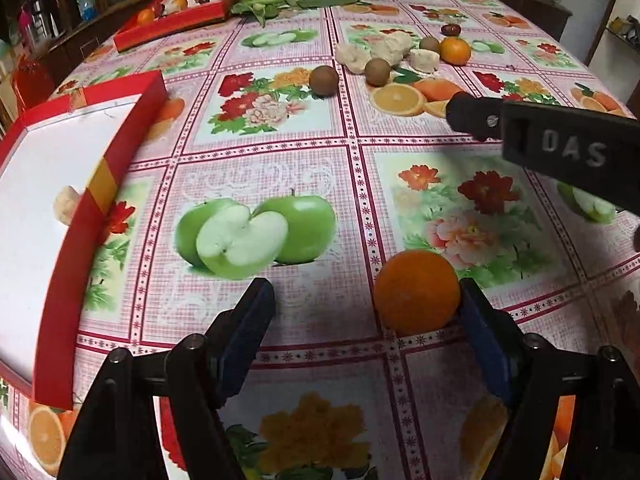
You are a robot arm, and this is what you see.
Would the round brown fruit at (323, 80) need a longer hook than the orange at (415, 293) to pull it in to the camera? yes
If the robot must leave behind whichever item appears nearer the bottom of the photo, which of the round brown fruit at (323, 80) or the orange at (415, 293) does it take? the round brown fruit
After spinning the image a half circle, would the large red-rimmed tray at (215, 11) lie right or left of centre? right
